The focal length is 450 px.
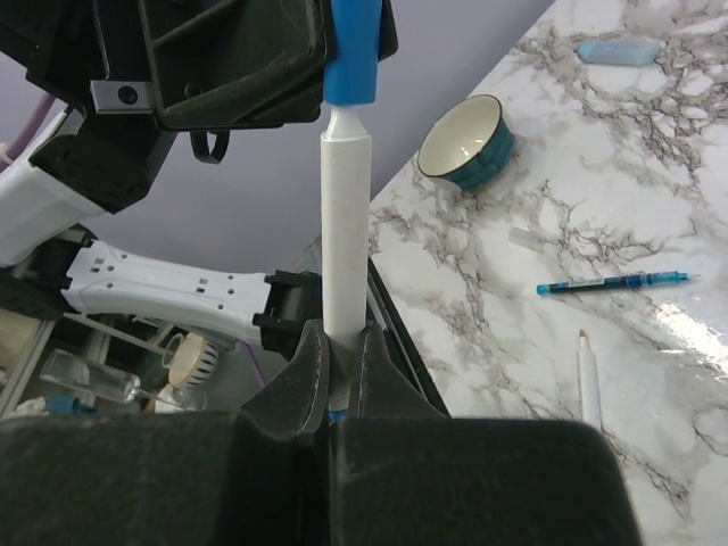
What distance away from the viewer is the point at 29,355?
2094 mm

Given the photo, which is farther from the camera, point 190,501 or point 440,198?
point 440,198

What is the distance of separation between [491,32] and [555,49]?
0.12 m

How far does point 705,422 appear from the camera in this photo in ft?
0.92

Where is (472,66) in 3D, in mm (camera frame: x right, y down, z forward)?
(157, -311, 661)

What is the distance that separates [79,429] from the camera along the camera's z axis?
34 millimetres

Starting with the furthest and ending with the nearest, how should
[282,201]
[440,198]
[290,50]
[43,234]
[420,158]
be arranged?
[282,201] > [440,198] > [420,158] > [43,234] > [290,50]

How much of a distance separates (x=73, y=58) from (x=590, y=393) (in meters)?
0.39

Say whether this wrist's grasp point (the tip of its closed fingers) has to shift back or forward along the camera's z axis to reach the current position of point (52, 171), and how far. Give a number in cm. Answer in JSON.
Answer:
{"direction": "forward", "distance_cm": 12.6}

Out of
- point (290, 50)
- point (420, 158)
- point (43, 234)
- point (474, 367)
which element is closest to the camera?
point (290, 50)

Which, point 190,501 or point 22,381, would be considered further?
point 22,381

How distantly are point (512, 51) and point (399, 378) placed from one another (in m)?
0.66

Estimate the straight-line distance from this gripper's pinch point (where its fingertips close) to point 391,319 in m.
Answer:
0.40

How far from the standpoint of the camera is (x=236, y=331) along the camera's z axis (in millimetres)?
453

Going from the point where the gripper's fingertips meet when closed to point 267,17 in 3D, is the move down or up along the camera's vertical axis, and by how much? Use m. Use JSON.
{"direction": "up", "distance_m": 0.083}

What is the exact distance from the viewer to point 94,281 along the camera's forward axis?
1.397 ft

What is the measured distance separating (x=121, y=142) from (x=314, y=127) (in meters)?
0.44

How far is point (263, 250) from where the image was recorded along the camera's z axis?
0.76 metres

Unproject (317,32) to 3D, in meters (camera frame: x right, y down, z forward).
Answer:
(-0.010, -0.051, 0.093)

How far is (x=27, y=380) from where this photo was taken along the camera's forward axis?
2.02 meters

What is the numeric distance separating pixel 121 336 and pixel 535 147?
2.52 meters

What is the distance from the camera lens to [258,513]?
0.04 metres

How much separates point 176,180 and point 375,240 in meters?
0.30

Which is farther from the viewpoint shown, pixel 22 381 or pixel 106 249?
pixel 22 381

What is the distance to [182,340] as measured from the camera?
84.9 cm

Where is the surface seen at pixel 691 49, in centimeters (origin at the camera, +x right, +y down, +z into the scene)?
(30.4, -21.2, 41.5)

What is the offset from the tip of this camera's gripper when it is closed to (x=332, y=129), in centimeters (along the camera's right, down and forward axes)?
(-0.2, -5.3, -4.7)
